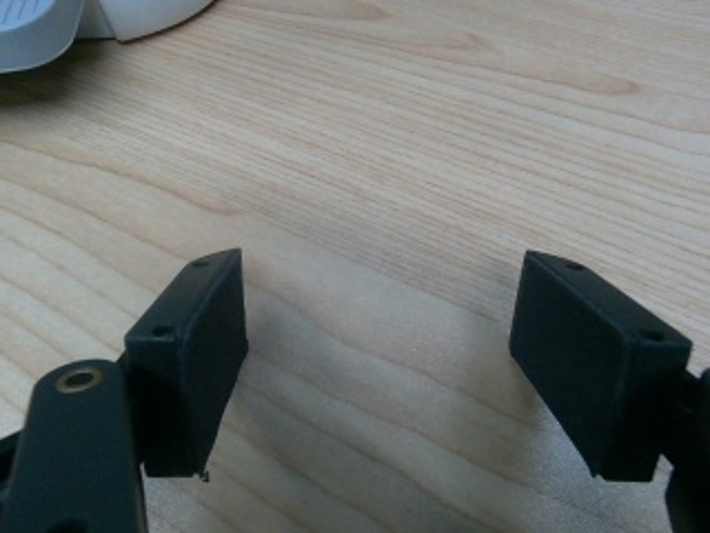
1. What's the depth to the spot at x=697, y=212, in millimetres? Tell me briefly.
From where the picture was taken, the spot at x=697, y=212 is about 128 millimetres away.
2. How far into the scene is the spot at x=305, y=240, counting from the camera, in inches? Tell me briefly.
Relative to the camera, the spot at x=305, y=240 sits at a depth of 4.7 inches.
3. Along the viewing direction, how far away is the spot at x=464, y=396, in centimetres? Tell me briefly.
The distance between the lens and the spot at x=464, y=396 is 10.2 centimetres.
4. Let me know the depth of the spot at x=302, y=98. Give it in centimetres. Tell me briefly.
Seen from the camera, the spot at x=302, y=98 lies at a depth of 14.5 centimetres.
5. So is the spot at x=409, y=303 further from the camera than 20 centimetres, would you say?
no
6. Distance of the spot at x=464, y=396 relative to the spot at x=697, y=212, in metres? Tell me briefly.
From the spot at x=697, y=212 to the spot at x=464, y=396 it is 0.082 metres.
